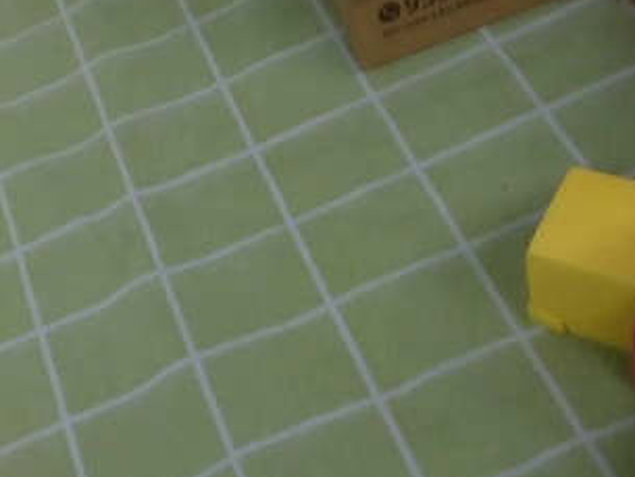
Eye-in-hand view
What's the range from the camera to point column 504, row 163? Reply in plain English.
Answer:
The camera is separated from point column 504, row 163 by 0.444 meters.
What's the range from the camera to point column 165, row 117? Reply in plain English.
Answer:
The camera is separated from point column 165, row 117 by 0.497 meters.
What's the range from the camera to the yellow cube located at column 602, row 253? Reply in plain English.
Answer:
The camera is separated from the yellow cube located at column 602, row 253 by 0.368 meters.
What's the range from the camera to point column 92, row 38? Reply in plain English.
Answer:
The camera is separated from point column 92, row 38 by 0.539 meters.
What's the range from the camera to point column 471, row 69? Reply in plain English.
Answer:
The camera is separated from point column 471, row 69 by 0.475 meters.
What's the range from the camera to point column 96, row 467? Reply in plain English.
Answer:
The camera is separated from point column 96, row 467 by 0.402 meters.
